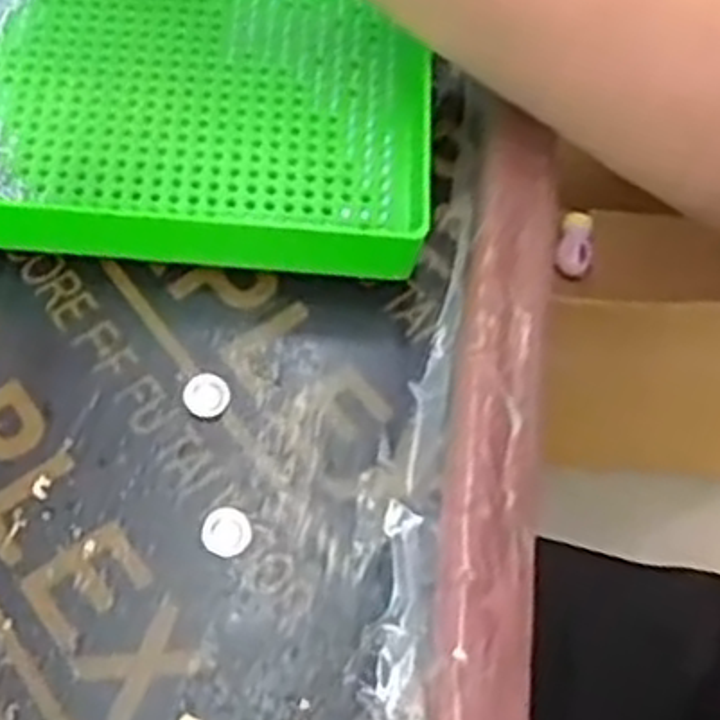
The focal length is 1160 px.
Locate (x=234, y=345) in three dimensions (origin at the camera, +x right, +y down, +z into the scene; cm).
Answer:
(-4.5, -0.5, 40.7)

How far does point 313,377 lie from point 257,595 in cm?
7.8

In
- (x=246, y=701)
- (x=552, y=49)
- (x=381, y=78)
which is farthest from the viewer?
(x=381, y=78)

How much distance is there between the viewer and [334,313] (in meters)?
0.41

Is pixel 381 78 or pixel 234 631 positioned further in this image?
pixel 381 78

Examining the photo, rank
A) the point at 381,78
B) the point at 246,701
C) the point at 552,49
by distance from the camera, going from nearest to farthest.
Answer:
the point at 246,701 < the point at 552,49 < the point at 381,78

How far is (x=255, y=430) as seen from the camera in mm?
393

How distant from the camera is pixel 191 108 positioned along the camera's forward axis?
435 mm

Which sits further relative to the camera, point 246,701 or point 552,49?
point 552,49

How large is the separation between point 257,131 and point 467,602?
0.19m

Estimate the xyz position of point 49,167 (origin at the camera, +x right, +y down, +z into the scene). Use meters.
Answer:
(-0.115, -0.071, 0.417)

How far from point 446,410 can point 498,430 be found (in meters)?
0.02

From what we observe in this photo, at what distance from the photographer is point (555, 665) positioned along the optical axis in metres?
0.52

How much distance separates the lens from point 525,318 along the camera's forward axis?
41.6 centimetres

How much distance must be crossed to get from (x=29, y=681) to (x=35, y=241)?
0.15 m

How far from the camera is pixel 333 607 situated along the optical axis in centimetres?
36.9

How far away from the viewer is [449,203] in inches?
17.32

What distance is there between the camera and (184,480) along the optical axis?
0.38 m

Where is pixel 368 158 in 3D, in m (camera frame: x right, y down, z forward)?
(0.003, -0.075, 0.432)

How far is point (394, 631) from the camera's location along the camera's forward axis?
0.37m

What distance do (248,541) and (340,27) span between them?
0.694ft

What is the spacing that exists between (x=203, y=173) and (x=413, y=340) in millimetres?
99

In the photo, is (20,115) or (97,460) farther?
(20,115)
